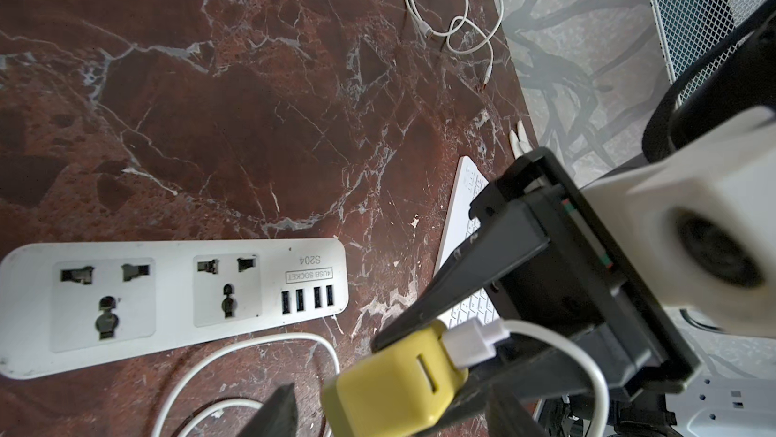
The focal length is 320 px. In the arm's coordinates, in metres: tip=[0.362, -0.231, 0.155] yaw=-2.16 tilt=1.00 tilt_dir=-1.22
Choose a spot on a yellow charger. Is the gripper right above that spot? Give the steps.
Yellow charger: pixel (394, 392)
Where the gripper would land: (349, 388)
Error right in the image ≈ 0.009 m
Error up in the image ≈ 0.000 m
Image right, in the arm's axes = (cos(yaw), sin(yaw)) = (cos(-2.16), sin(-2.16)) = (-0.556, -0.831)
Image up, in the arm's axes = (-sin(yaw), cos(yaw)) = (0.831, -0.556)
Move = error right * image right + error up * image up = 0.009 * (-0.556, -0.831) + 0.000 * (0.831, -0.556) = (-0.005, -0.007) m
Goal = tip + move = (0.362, -0.231) + (-0.005, -0.007) = (0.357, -0.238) m
Distance to move = sqrt((-0.005)^2 + (-0.007)^2) = 0.009 m
Lined up (within 0.02 m)? 0.009 < 0.02, so yes
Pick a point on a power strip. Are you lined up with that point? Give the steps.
Power strip: pixel (162, 297)
Where the gripper would land: (349, 388)
Error right in the image ≈ -0.047 m
Error up in the image ≈ 0.031 m
Image right, in the arm's axes = (cos(yaw), sin(yaw)) = (cos(-2.16), sin(-2.16)) = (-0.556, -0.831)
Image up, in the arm's axes = (-sin(yaw), cos(yaw)) = (0.831, -0.556)
Move = error right * image right + error up * image up = -0.047 * (-0.556, -0.831) + 0.031 * (0.831, -0.556) = (0.052, 0.022) m
Goal = tip + move = (0.362, -0.231) + (0.052, 0.022) = (0.414, -0.209) m
Distance to move = sqrt(0.052^2 + 0.022^2) = 0.056 m
Lined up (within 0.02 m)? 0.056 >= 0.02, so no
